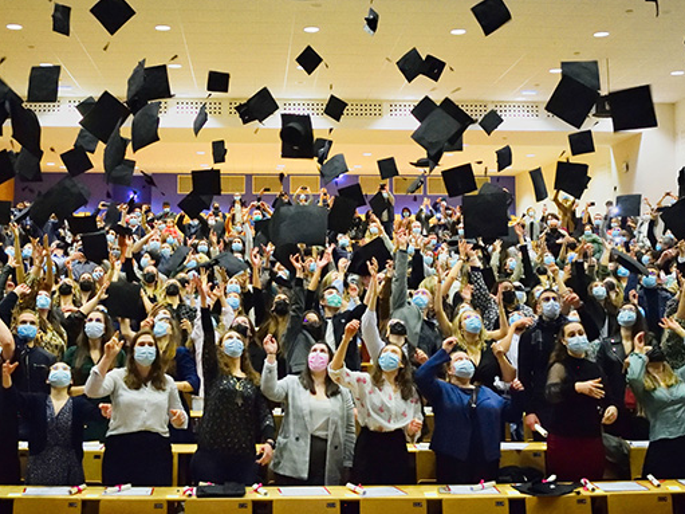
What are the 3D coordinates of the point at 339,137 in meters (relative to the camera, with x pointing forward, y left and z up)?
(15.82, 0.06, 2.28)

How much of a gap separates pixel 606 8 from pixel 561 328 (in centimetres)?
667

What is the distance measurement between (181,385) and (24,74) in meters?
10.1

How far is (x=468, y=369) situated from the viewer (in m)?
4.60

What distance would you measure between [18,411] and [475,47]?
30.4ft

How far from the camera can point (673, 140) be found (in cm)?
1566

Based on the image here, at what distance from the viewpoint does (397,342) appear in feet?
15.7

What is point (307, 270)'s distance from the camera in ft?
25.0

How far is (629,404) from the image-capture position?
5.76 metres

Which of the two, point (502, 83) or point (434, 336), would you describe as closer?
point (434, 336)

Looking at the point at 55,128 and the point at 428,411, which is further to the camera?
the point at 55,128

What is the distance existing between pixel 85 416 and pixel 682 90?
13.3 m

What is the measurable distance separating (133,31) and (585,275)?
23.1 ft

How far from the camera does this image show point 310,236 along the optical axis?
21.8 ft

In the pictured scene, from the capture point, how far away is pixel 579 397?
15.2ft

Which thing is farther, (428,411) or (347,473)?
(428,411)

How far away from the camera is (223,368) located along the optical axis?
14.5 ft

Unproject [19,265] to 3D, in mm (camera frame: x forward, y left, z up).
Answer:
(7189, 2888, -72)

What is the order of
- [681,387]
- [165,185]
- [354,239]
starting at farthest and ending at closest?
1. [165,185]
2. [354,239]
3. [681,387]

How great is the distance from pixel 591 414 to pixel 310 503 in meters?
1.67

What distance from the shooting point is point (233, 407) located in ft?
14.1

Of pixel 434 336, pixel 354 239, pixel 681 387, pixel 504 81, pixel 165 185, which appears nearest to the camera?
pixel 681 387

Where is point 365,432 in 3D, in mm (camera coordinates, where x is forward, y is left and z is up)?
(4457, -119, -941)
